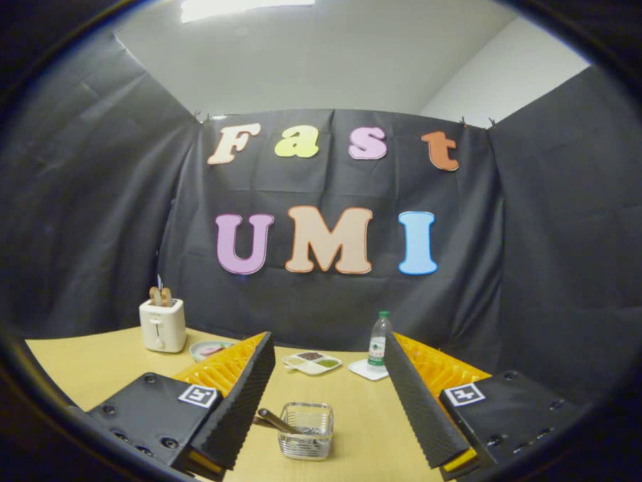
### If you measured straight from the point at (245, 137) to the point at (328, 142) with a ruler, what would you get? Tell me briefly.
Around 479 mm, point to point.

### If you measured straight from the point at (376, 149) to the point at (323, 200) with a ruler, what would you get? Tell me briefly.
Around 410 mm, point to point.

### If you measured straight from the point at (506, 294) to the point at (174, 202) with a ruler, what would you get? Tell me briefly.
Around 1685 mm, point to point.

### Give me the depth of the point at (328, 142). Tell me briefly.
Maybe 1106 mm.

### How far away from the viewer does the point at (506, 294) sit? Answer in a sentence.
It's about 741 mm away.

